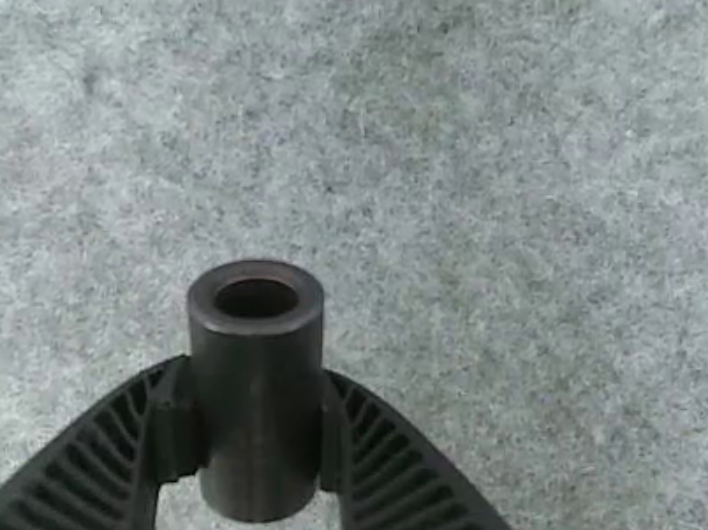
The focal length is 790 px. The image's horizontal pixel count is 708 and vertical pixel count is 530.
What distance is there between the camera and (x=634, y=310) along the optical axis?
227 millimetres

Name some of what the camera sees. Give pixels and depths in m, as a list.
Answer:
- black sleeve (256, 363): 0.113 m

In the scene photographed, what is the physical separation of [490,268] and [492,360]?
26mm

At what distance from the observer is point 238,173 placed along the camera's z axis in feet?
0.78

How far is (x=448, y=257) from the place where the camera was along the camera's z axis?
23.2cm

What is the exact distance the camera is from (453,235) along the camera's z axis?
0.23m

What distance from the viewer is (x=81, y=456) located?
0.341 feet

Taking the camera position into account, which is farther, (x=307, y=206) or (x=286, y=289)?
(x=307, y=206)

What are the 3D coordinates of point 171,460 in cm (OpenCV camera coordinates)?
(-2.7, 2.9, 11.8)

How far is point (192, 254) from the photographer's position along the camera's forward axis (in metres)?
0.24

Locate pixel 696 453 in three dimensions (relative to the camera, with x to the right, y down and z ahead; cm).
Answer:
(9.3, 5.1, 22.4)

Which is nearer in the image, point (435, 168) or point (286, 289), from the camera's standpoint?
point (286, 289)

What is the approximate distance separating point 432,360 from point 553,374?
3.4 cm

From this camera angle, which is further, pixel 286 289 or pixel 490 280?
pixel 490 280

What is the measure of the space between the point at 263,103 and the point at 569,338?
0.11 metres

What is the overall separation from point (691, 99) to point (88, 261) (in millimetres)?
181

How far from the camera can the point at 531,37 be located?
231 mm

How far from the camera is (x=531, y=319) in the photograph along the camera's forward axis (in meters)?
0.23
